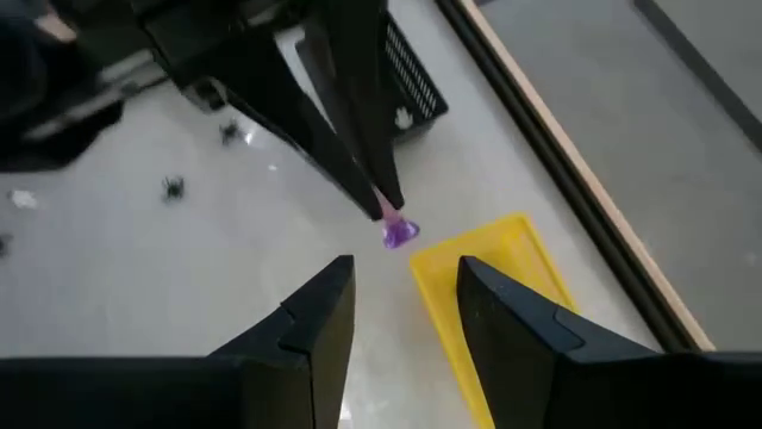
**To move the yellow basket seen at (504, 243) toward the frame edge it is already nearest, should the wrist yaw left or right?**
left

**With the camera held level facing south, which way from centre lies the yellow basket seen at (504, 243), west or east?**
west

